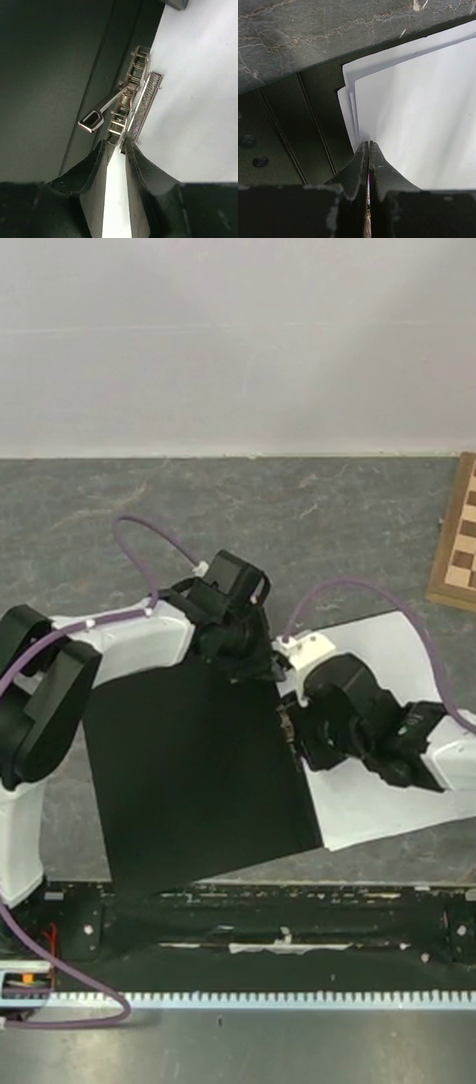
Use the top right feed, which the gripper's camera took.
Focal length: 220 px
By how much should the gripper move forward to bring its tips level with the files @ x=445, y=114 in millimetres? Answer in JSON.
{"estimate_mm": 42}

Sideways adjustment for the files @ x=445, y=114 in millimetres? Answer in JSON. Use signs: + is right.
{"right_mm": 67}

